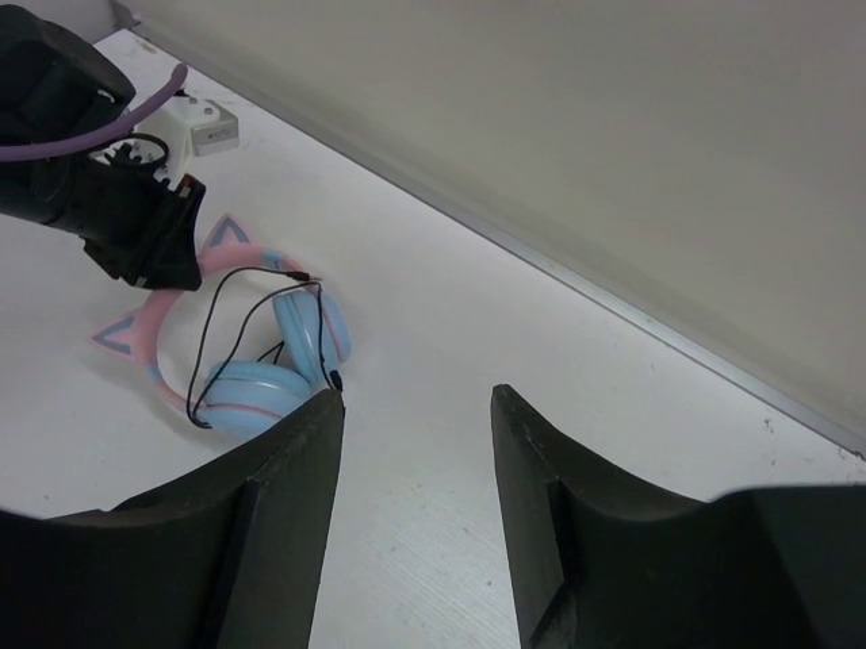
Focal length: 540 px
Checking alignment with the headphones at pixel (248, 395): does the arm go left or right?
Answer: Left.
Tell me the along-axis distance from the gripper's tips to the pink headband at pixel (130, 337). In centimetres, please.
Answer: 21.5 cm.
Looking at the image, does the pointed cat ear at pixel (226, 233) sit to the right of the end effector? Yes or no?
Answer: No.
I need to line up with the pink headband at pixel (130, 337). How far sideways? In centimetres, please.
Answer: 26.3 cm to the left.
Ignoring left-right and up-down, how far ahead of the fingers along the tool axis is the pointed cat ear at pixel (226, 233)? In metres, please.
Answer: 0.314 m.
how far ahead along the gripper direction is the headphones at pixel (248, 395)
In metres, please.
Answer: 0.157 m.
